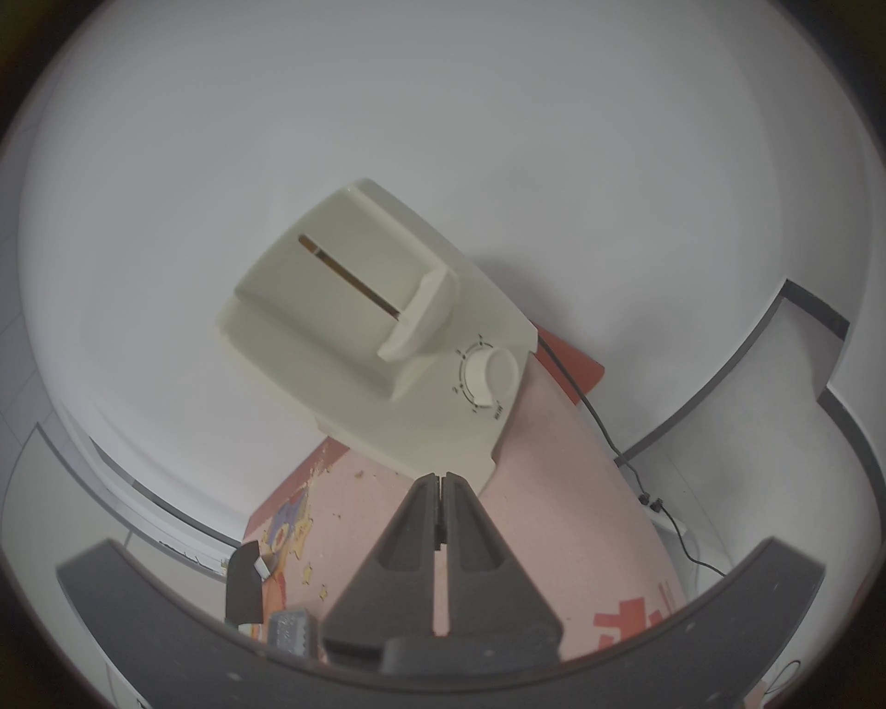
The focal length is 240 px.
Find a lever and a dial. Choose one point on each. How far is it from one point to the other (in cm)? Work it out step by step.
Lever: at (416, 314), depth ≈ 10.4 cm
Dial: at (490, 374), depth ≈ 11.9 cm
Difference across the image ≈ 4.5 cm
Depth difference = 11.9 − 10.4 = 1.5 cm
Total distance = √(difference across the image² + depth difference²) = √(4.5² + 1.5²) = 4.7 cm
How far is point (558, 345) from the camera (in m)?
0.327
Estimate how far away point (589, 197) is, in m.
0.236
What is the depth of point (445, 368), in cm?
11.8
